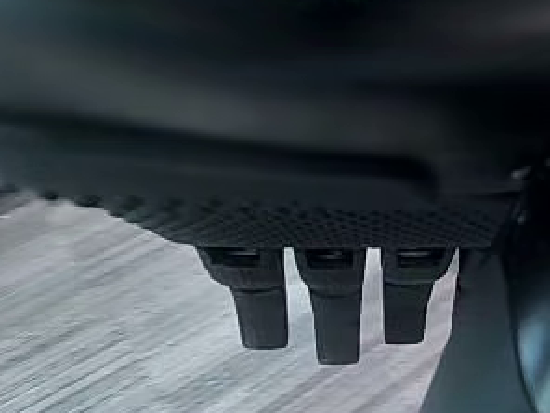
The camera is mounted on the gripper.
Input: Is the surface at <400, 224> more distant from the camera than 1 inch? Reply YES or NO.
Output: YES.
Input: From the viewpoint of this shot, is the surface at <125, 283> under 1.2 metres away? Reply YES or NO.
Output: YES.
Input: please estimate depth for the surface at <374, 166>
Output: Looks like 64 millimetres.
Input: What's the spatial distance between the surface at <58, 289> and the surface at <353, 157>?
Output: It comes to 676 millimetres.
